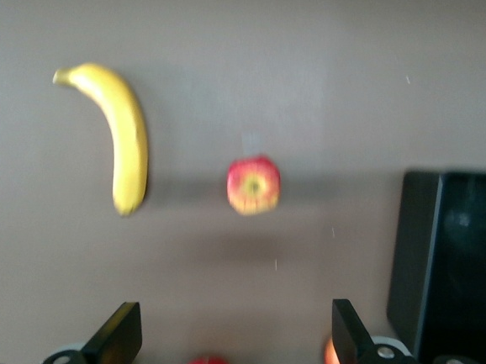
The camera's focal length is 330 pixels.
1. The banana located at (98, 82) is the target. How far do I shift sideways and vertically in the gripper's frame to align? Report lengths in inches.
left 6.9, up 6.4
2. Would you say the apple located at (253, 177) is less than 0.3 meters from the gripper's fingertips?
yes
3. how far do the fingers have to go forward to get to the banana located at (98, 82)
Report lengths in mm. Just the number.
224
